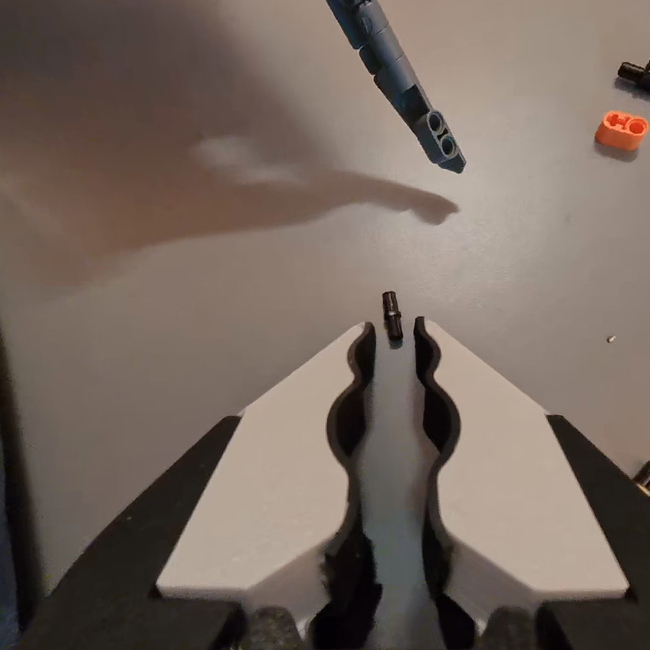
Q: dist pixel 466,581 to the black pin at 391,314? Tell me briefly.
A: Roughly 9.8cm.
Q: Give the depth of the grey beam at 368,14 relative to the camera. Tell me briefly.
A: The depth is 13.6cm.
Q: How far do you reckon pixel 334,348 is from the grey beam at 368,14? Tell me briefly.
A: I get 9.3cm.
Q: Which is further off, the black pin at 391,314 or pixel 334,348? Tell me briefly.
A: The black pin at 391,314, I'd say.
